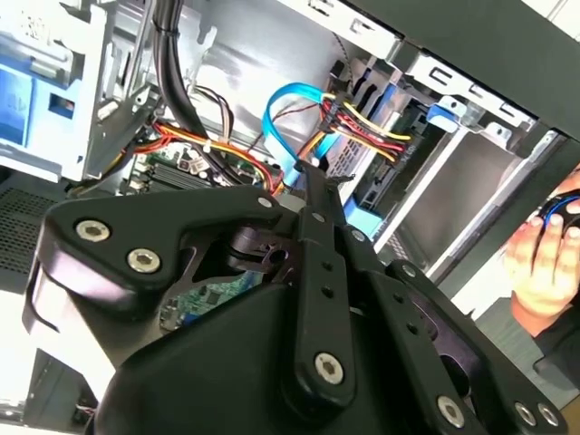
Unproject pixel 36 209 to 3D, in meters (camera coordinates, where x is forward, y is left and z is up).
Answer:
(0.309, 0.220, 0.005)

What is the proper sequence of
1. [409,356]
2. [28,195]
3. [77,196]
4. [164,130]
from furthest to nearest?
[77,196] > [28,195] > [164,130] > [409,356]

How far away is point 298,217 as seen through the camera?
0.390 feet

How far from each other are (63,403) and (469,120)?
16.19 inches

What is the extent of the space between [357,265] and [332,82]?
9.11 inches

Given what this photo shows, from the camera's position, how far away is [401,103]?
212mm

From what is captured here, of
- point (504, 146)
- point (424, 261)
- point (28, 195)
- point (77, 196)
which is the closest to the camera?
point (504, 146)

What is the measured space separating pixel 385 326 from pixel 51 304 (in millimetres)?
72

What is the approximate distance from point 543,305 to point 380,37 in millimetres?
467

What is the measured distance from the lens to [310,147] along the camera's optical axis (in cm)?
29.7

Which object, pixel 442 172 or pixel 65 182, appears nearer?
pixel 442 172

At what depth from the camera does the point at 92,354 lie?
0.213 ft

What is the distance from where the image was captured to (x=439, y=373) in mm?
74

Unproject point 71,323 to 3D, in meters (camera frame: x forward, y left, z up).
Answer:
(0.068, 0.042, -0.021)

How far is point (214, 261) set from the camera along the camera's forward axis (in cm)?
10.7

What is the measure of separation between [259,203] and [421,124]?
5.32 inches

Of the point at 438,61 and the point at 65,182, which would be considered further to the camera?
the point at 65,182

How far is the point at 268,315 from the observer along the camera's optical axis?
78 millimetres

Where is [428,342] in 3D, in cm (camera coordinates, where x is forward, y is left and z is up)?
(8.2, -3.2, -2.9)

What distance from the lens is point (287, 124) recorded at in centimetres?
35.4

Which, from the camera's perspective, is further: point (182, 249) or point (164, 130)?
point (164, 130)

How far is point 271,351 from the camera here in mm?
71

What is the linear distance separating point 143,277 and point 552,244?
46.7 centimetres
